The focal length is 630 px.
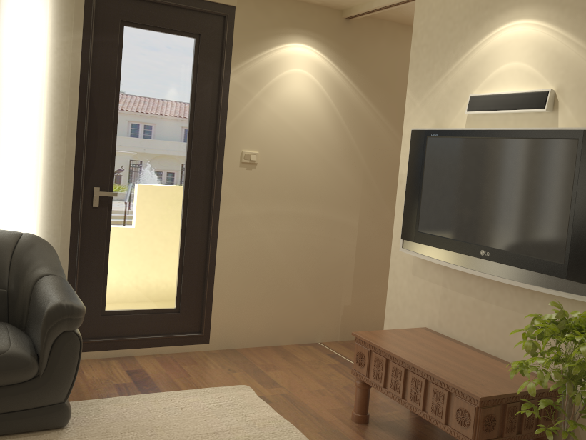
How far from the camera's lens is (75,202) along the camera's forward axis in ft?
13.4

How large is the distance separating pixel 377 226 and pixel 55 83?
2682 millimetres

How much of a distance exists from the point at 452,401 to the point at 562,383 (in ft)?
1.95

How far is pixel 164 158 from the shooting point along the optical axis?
4.37m

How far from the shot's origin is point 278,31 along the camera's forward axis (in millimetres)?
4578

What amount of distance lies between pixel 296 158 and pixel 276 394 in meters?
1.78

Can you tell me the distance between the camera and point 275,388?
13.1 feet

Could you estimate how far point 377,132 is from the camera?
5.09 m

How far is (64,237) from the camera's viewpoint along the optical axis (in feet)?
13.3

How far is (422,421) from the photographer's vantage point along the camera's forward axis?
3.68 metres

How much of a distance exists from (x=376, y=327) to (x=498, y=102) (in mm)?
2550

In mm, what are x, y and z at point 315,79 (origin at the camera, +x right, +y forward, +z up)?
(173, 4775, 1064)

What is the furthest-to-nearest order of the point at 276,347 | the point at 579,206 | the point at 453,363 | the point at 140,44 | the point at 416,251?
the point at 276,347
the point at 140,44
the point at 416,251
the point at 453,363
the point at 579,206

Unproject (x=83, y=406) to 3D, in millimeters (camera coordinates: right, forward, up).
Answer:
(-1139, 3485, -1012)

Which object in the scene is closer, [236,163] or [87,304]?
[87,304]

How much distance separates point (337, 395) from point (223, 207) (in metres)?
1.53

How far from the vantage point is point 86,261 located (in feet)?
13.7

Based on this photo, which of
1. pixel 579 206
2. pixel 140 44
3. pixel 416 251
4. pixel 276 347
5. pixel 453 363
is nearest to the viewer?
pixel 579 206

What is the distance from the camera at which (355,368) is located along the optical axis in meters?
3.57

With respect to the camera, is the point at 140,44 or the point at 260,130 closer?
the point at 140,44

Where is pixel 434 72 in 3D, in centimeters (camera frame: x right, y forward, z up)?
(87, 384, 90)

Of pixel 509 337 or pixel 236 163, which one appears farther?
pixel 236 163

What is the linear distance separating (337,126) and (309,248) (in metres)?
0.97
